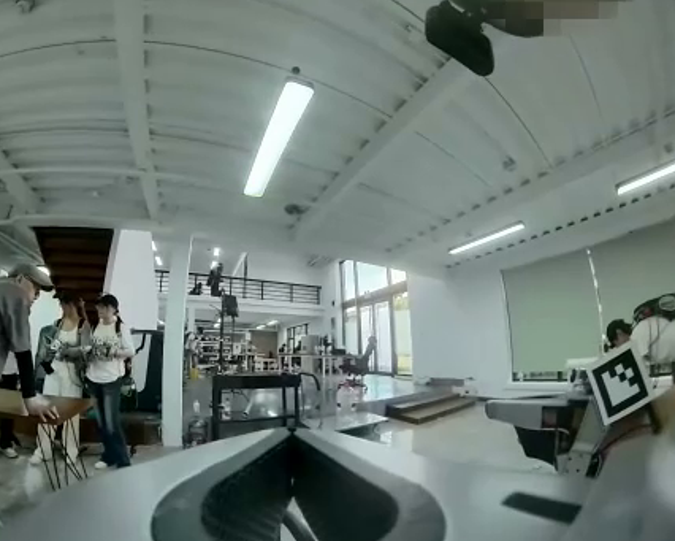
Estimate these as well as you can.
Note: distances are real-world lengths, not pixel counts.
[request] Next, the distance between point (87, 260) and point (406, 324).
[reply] ~673 centimetres
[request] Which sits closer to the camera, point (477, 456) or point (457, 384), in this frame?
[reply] Point (477, 456)
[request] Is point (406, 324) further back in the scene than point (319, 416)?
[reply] Yes
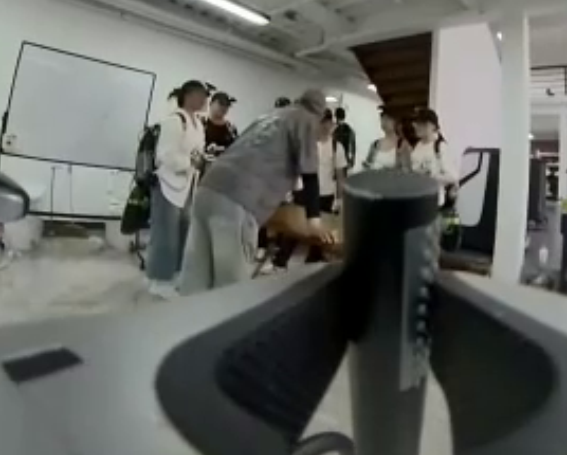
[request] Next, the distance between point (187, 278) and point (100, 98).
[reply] ~192 centimetres
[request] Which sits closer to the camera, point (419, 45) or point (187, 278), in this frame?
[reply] Point (187, 278)
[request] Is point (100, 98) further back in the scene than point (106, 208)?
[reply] No
